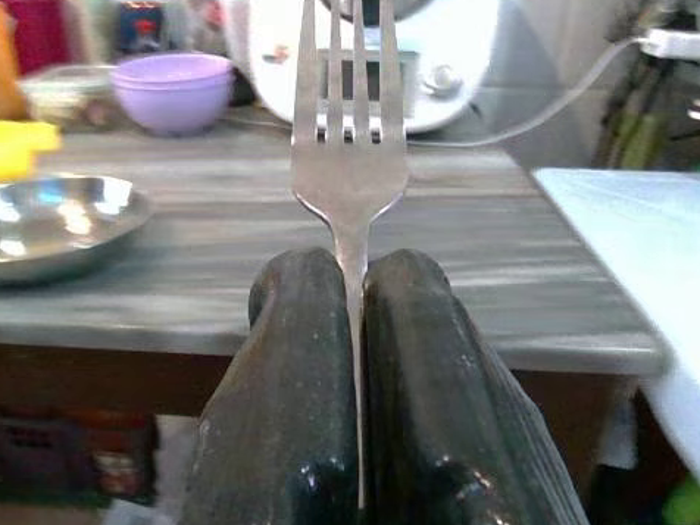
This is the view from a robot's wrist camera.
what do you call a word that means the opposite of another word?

an antonym

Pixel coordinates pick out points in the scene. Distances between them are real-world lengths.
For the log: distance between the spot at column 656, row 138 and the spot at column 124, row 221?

27.0 inches

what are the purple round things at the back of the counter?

They look like purple bowls stacked together.

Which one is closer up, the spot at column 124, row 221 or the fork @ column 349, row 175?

The fork @ column 349, row 175

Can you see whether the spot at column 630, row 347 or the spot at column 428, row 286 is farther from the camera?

The spot at column 630, row 347

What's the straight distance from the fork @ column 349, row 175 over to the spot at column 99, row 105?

26.5 inches

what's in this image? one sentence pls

A gripper with two dark, shiny fingers holds a metal fork upright in front of a grey streaked countertop with kitchen items on it.

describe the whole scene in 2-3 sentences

Two dark gripper fingers hold a silver fork, tines up, in the middle of the view. Behind it is a grey streaked counter with a shiny metal dish on the left, purple bowls further back and a white appliance with a knob against a tiled wall. A white surface is on the right, and the background is a bit blurry.

